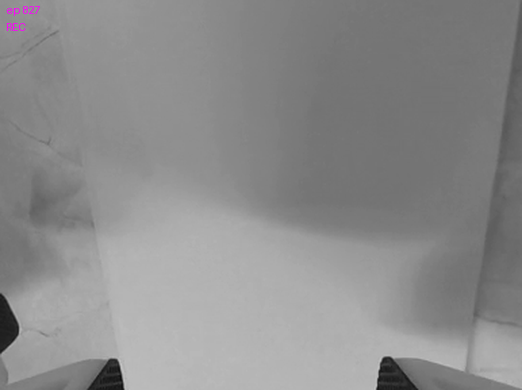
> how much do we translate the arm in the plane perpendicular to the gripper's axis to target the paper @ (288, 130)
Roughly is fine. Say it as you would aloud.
Right by one centimetre and up by three centimetres
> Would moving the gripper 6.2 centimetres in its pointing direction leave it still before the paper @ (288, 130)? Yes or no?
No
